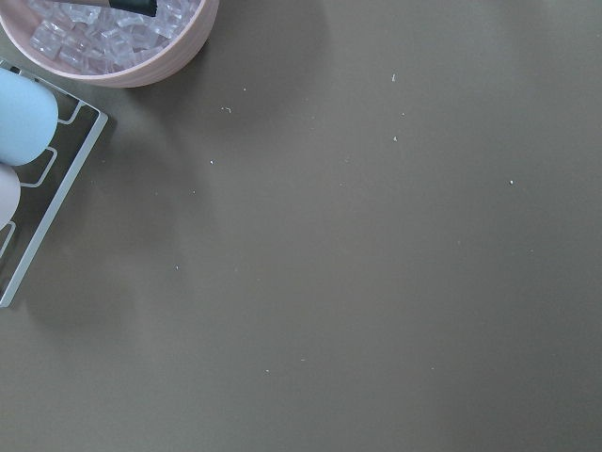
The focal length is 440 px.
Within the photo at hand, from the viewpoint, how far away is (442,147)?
41.6 centimetres

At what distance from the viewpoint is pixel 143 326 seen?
17.18 inches

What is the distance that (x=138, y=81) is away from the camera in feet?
1.262

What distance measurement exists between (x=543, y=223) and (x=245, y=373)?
31.2cm

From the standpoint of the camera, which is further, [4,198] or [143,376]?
[143,376]

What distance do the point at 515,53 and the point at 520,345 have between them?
10.73 inches

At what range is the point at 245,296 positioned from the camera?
427 mm

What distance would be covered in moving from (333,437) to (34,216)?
373 millimetres

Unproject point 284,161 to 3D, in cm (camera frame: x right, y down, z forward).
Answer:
(-1.7, -6.6, 43.1)

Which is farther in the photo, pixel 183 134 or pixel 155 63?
pixel 183 134

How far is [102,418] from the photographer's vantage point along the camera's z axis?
1.428 feet

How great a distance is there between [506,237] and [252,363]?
0.267 m

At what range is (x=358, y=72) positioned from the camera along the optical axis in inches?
16.86

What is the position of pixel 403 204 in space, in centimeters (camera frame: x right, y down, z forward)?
(9.7, -2.3, 41.6)

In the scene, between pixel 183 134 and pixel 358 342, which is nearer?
pixel 358 342

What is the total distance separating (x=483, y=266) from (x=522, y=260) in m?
0.036

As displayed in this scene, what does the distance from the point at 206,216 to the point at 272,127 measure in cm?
11.0

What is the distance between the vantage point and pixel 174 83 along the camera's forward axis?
448 mm

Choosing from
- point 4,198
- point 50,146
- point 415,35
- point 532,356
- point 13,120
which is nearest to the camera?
point 13,120

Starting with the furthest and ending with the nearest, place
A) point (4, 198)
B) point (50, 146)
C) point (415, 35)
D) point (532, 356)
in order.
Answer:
point (50, 146), point (415, 35), point (532, 356), point (4, 198)

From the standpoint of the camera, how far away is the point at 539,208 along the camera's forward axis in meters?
0.403

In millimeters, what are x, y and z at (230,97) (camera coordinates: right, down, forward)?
(-71, -132, 441)

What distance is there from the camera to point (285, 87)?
43.5cm
